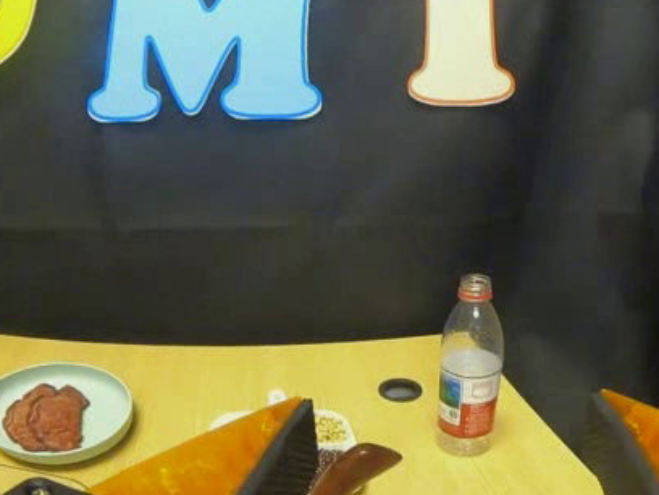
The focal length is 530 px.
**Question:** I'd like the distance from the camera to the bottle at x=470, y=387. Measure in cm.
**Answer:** Approximately 43.4 centimeters

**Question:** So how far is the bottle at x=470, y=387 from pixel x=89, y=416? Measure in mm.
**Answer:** Approximately 434 millimeters

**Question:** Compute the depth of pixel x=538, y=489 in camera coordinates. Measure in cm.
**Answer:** Approximately 41.2 centimeters

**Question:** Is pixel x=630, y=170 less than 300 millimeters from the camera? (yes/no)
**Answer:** No

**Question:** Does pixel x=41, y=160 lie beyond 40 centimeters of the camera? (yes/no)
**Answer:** Yes

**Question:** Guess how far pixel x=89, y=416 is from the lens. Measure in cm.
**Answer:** Approximately 54.1 centimeters

